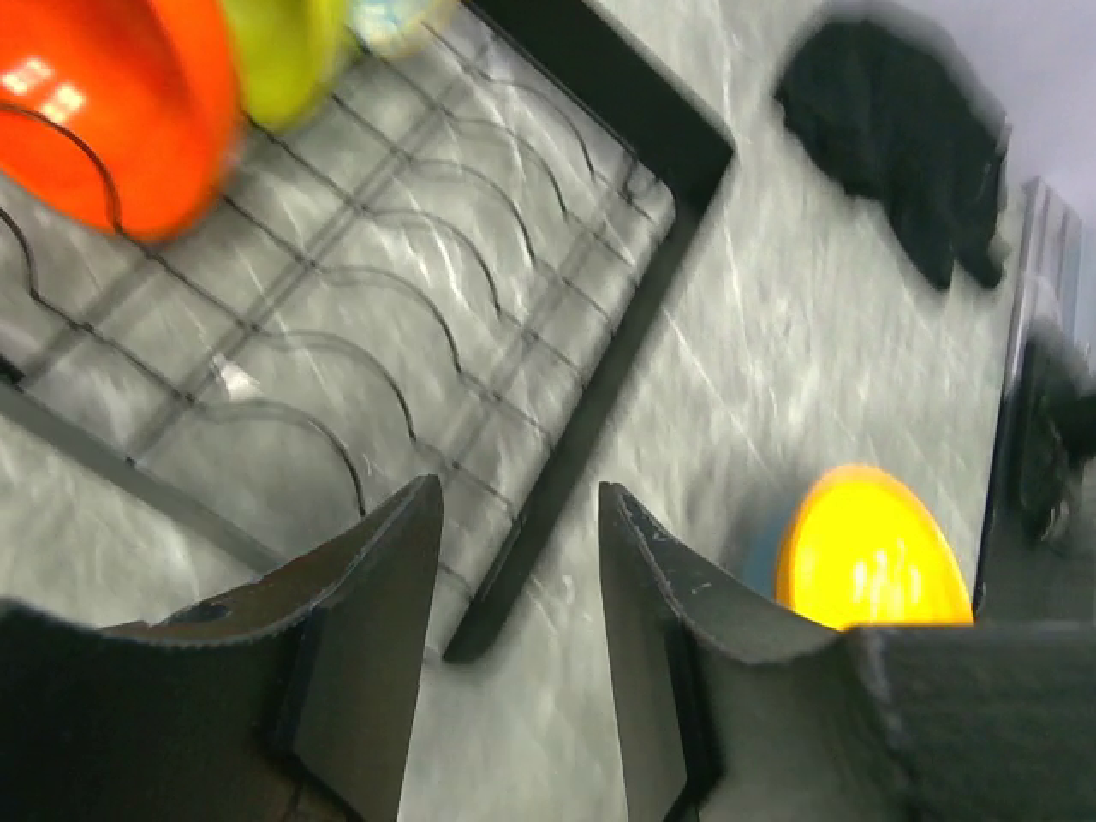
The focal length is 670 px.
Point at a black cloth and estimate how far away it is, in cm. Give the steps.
Pixel: (881, 112)
Edges: (810, 37), (996, 231)
Size in the image = sqrt((996 - 810)^2 + (231 - 37)^2) = 269 px
Actual size: about 21.9 cm
Distance from the camera = focal length * actual size / size in the image = 670 * 21.9 / 269 = 54.5 cm
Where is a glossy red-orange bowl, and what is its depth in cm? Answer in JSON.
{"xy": [127, 77], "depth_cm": 23.8}
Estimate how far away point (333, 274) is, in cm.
28.5
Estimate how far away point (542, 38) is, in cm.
33.6
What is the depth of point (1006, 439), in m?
0.49
